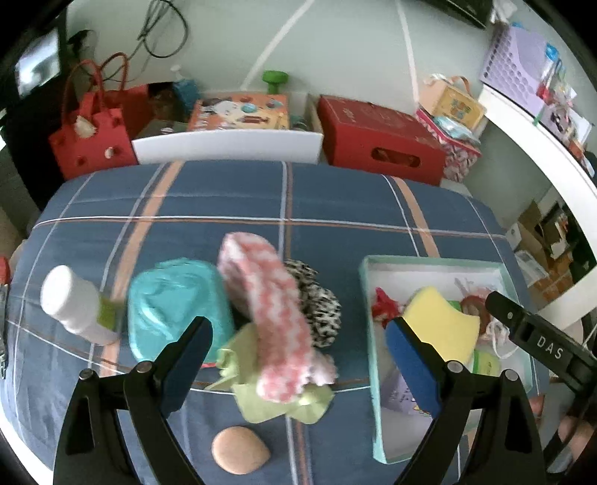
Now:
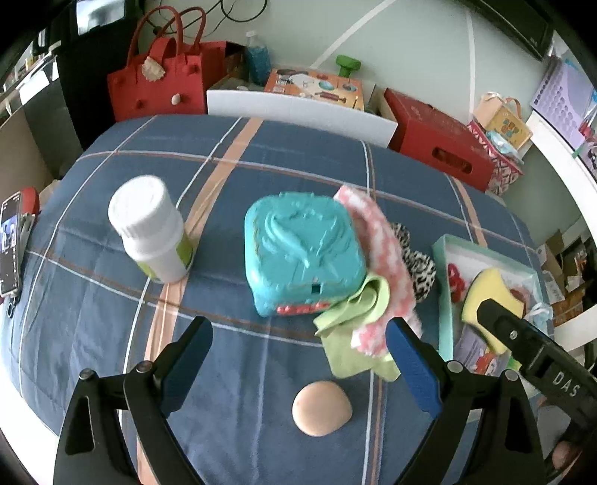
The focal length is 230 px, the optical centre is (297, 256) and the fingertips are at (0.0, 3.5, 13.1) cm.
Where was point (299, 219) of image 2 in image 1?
[164, 293]
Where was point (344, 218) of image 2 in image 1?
[208, 282]
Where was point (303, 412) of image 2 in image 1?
[221, 454]
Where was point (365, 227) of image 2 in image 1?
[243, 281]
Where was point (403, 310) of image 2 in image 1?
[300, 361]
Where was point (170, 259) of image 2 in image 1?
[96, 328]
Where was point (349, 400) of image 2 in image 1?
[265, 444]
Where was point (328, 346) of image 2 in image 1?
[238, 394]
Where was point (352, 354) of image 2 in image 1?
[262, 402]
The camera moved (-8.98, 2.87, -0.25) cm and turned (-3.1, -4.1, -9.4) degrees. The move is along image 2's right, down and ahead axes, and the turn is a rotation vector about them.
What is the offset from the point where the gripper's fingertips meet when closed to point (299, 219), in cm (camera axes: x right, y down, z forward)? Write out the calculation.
In image 1: (164, 293)
Lens distortion: too large to triangulate
Depth by eye ≈ 15.5 cm
Right of the camera = (x − centre x) × depth ÷ focal length = (299 − 297) × 15.5 ÷ 230 = 0.1 cm
Down from the camera = (y − centre y) × depth ÷ focal length = (219 − 256) × 15.5 ÷ 230 = -2.5 cm
Offset = (right, down, depth) − fingertips = (0.1, -2.5, 15.5) − (0.0, 3.5, 13.1) = (0.1, -6.0, 2.4) cm
Between the fingers? no
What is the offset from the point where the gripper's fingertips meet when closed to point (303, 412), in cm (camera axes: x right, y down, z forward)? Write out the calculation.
In image 1: (221, 454)
Lens distortion: too large to triangulate
Depth by eye ≈ 15.4 cm
Right of the camera ≈ 0.5 cm
Down from the camera ≈ 12.5 cm
Offset = (right, down, depth) − fingertips = (0.5, 12.5, 15.4) − (0.0, 3.5, 13.1) = (0.5, 9.0, 2.3) cm
Between the fingers? no
